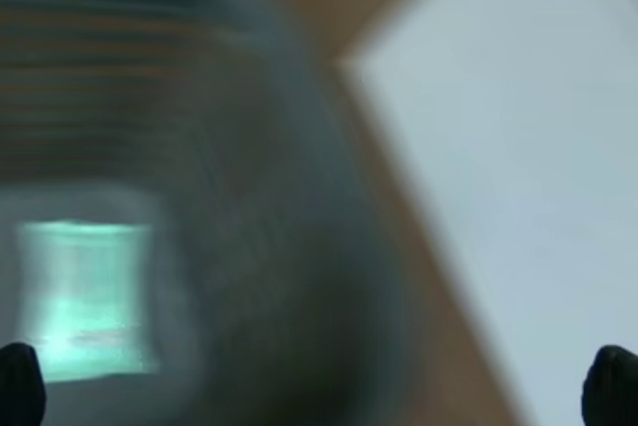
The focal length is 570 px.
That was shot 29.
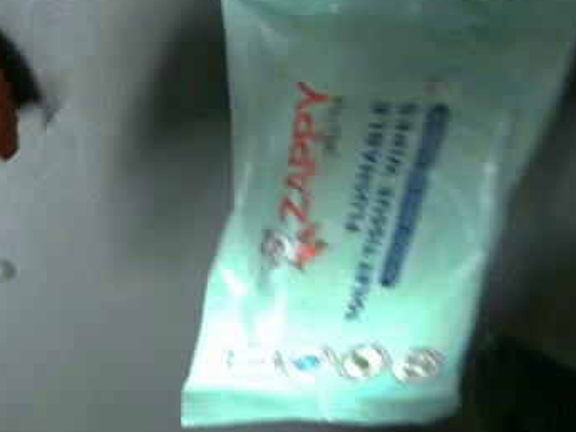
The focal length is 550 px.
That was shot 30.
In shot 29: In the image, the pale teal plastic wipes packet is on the left.
